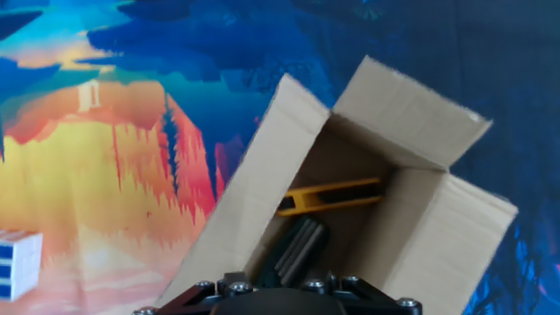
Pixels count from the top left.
- What's the range from the camera to pixel [503, 171]?
- 50.2 centimeters.
- What's the range from the camera to pixel [83, 110]?
- 46.6 centimeters.
- What's the range from the camera to pixel [366, 244]?
- 43.7 centimeters.
- What's the range from the camera to pixel [435, 81]?
- 49.4 centimeters.
